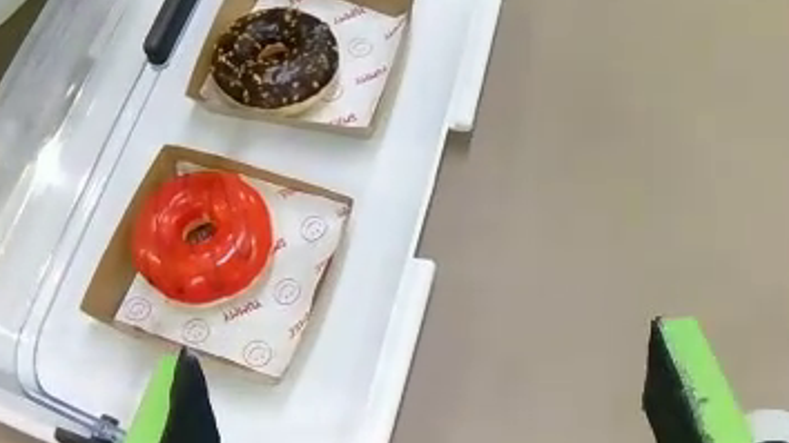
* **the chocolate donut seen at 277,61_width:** 9.0 centimetres.
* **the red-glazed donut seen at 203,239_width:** 9.0 centimetres.
